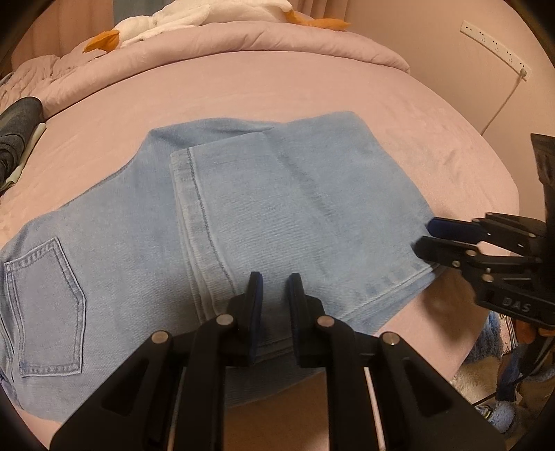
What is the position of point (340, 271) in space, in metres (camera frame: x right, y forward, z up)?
(0.037, 0.117, -0.024)

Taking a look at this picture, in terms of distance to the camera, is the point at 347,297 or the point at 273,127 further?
the point at 273,127

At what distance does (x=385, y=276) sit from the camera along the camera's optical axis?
118mm

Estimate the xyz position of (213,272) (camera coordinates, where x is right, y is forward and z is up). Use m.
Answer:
(-0.034, 0.111, -0.023)

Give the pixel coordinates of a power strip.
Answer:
(496,45)

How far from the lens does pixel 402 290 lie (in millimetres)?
116

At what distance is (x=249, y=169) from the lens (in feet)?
0.481

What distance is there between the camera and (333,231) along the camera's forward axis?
0.131 m

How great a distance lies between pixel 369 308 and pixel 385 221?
6.8 centimetres

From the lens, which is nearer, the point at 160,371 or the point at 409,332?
the point at 160,371

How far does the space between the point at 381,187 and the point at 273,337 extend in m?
0.136

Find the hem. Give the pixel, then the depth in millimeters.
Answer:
(187, 194), 132 millimeters

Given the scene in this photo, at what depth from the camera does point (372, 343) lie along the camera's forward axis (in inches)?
2.44

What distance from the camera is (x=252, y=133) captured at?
16.3 centimetres

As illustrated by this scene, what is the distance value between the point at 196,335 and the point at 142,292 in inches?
2.52

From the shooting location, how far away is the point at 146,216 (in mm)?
123

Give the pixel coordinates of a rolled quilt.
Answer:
(242, 45)

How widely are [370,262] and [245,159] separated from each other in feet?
0.364

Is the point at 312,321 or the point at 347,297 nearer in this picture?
the point at 312,321

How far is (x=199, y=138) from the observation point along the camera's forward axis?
0.509ft

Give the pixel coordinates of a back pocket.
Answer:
(45, 305)
